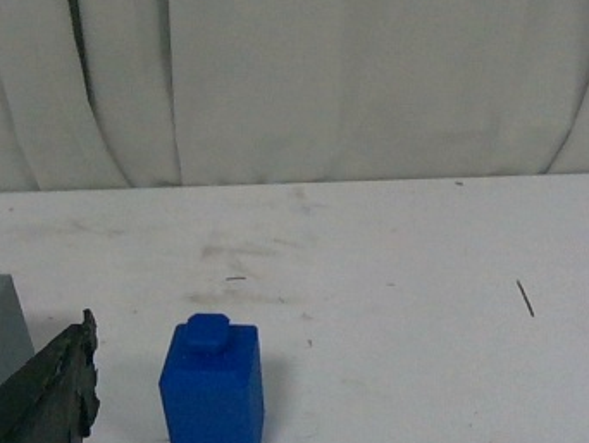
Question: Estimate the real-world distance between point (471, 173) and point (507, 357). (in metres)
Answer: 0.219

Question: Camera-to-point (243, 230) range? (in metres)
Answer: 0.567

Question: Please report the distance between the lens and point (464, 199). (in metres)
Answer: 0.597

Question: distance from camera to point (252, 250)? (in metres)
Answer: 0.544

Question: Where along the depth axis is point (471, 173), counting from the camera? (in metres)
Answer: 0.620

